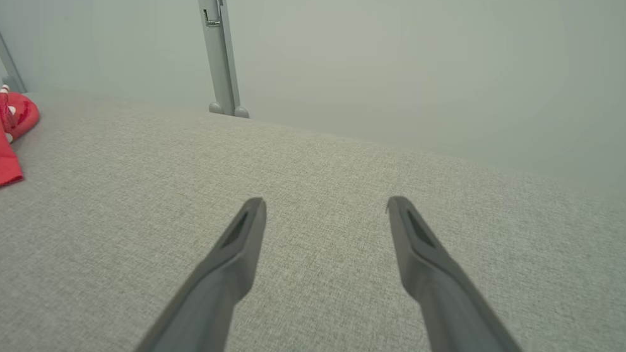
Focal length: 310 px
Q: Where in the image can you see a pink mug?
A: Pink mug not found
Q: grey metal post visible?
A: Yes
